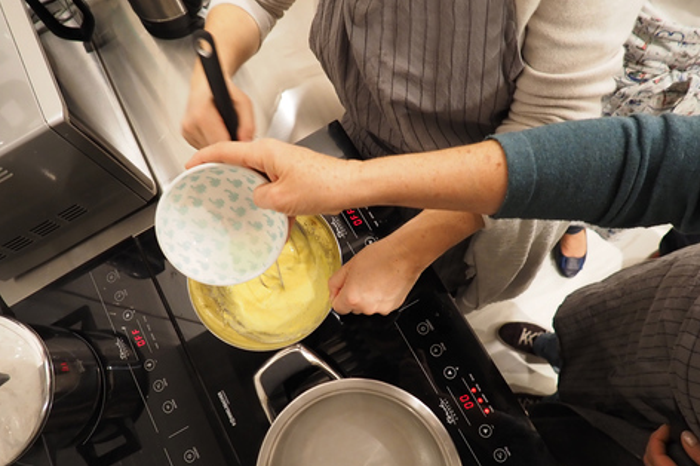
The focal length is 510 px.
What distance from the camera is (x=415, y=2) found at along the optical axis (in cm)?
69

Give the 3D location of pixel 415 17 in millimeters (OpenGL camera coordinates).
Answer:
(84, 283, -699)

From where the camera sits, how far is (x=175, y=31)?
1013 mm

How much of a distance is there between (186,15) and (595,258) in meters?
1.33

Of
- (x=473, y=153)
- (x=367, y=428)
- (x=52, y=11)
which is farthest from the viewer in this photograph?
(x=52, y=11)

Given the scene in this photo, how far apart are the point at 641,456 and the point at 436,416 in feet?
1.39

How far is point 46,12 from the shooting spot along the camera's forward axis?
84 cm

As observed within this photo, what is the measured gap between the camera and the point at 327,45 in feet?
2.66

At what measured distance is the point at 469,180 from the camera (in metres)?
0.54

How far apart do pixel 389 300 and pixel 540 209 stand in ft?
0.79

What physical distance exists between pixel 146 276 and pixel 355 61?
0.47 meters

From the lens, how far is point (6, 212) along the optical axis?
29.4 inches

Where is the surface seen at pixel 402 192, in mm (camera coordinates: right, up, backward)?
(55, 43, -565)

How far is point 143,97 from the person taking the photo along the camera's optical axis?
1004mm

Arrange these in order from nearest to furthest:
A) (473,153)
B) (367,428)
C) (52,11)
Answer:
(473,153), (367,428), (52,11)

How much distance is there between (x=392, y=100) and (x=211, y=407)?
1.73ft

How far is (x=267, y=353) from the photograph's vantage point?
0.74 m

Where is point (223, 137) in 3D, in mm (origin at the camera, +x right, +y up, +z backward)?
(-192, 141, -756)

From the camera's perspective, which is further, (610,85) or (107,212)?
(107,212)

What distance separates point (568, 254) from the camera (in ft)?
5.08

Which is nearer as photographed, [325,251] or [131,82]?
[325,251]

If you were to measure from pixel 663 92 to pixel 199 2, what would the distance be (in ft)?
3.08

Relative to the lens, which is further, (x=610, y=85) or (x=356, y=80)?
(x=356, y=80)
